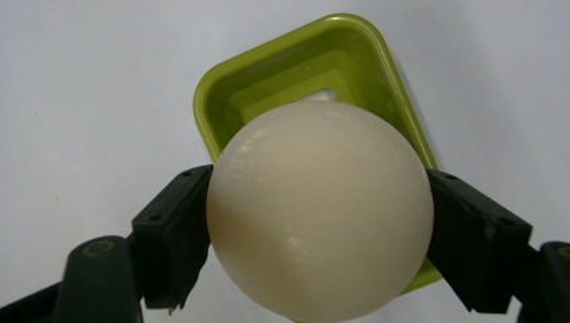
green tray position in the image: (x=377, y=74)
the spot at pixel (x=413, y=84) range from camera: 16.1 centimetres
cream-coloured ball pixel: (x=320, y=210)
